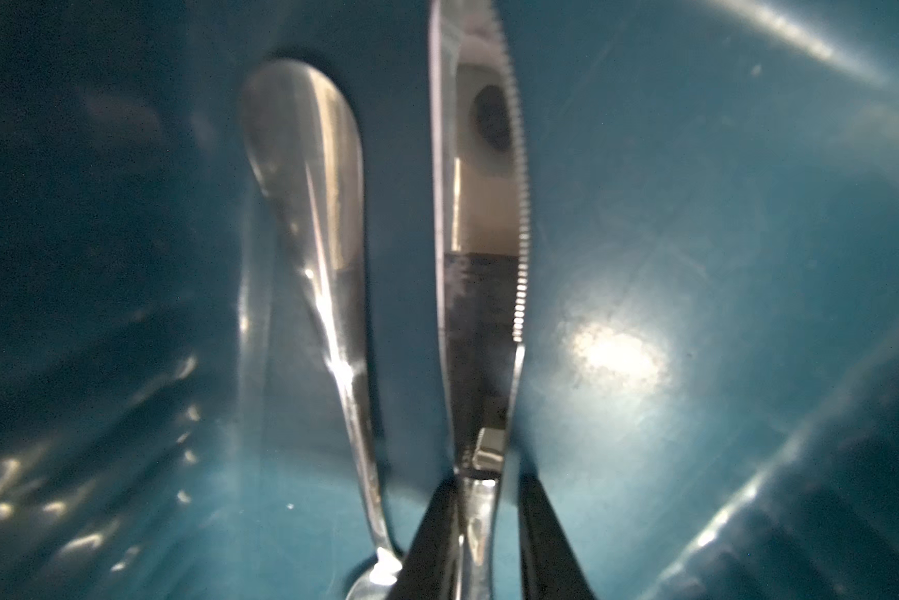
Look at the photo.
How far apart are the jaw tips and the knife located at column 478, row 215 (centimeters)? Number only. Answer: 7.3
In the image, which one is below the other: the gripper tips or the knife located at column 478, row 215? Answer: the gripper tips
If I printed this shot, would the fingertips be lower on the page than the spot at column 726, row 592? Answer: no
